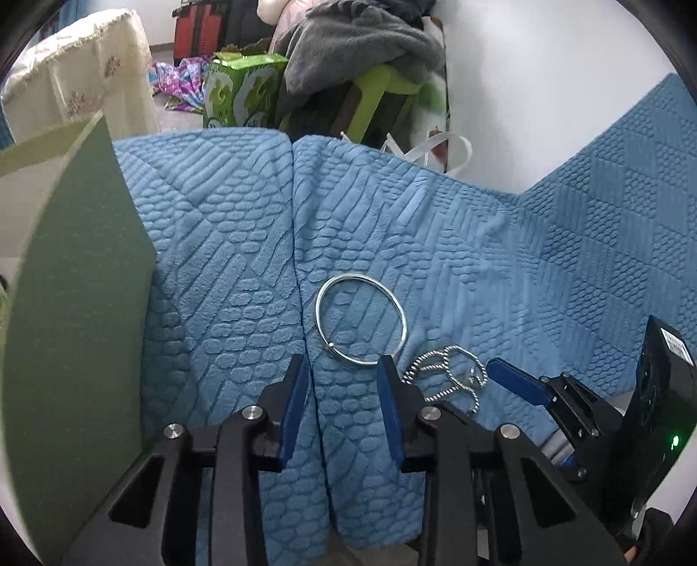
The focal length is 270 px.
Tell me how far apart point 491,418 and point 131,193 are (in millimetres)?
357

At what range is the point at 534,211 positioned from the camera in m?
0.331

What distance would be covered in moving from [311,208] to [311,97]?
1.895ft

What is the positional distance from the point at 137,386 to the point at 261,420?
0.096 m

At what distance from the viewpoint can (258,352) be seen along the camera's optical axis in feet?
0.484

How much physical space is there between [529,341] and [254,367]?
0.283m

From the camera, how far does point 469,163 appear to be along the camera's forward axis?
558 millimetres

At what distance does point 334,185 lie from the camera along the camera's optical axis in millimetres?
222

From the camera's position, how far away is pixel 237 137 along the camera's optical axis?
213 mm

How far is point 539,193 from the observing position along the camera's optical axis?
32.2 cm

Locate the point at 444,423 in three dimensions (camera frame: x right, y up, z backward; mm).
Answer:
(31, -40, -70)

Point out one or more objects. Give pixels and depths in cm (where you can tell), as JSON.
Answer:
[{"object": "silver bangle", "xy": [360, 318]}, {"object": "cream-covered table", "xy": [82, 87]}, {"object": "blue quilted cover", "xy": [500, 260], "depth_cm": 28.4}, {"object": "green jewelry box", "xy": [73, 305]}, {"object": "green carton", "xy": [244, 92], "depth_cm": 47.8}]

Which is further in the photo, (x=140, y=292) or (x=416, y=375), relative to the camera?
(x=416, y=375)

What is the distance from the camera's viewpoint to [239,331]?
0.149m

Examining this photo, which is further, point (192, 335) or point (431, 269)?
point (431, 269)

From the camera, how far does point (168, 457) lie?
0.053 m

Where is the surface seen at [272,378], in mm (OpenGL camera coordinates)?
(-40, -49, -144)

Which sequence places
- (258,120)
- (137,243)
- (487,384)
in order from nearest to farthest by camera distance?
(137,243), (487,384), (258,120)
